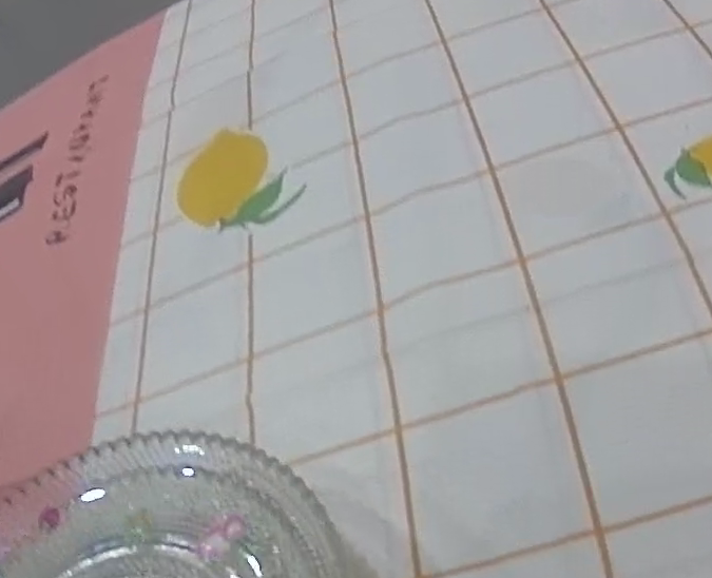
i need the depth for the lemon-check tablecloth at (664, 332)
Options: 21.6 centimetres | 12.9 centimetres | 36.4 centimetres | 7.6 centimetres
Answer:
21.6 centimetres
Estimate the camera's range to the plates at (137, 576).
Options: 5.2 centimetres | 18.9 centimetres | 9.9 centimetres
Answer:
18.9 centimetres
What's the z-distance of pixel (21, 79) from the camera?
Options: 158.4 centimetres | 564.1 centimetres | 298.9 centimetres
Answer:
158.4 centimetres
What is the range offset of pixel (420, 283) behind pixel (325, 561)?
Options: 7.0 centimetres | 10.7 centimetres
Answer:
10.7 centimetres
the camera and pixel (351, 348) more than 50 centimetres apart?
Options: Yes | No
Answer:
No
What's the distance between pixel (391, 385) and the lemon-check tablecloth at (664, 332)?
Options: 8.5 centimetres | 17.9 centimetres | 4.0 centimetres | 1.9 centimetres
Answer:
8.5 centimetres
